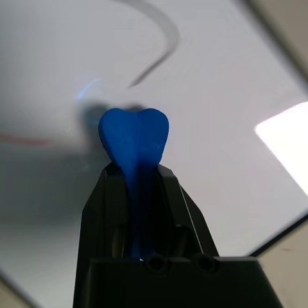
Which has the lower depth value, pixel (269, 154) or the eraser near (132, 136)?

eraser near (132, 136)

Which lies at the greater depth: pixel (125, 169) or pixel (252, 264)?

pixel (125, 169)

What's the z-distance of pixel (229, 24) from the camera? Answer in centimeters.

15.8

